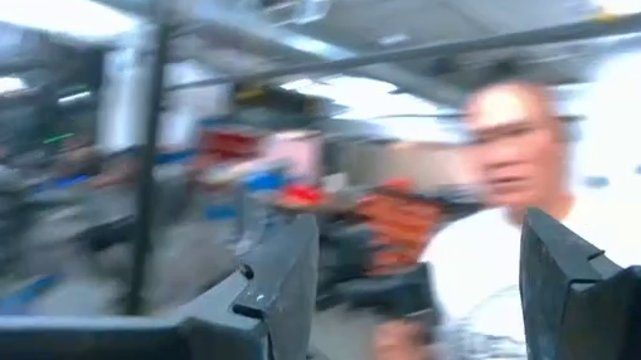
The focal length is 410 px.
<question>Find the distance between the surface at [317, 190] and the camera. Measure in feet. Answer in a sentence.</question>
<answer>It's about 12.1 feet away.</answer>
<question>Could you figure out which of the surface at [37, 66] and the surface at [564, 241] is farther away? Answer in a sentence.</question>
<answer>I think the surface at [37, 66].</answer>
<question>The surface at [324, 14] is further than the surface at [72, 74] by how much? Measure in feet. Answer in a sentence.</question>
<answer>The gap is 1.6 feet.</answer>
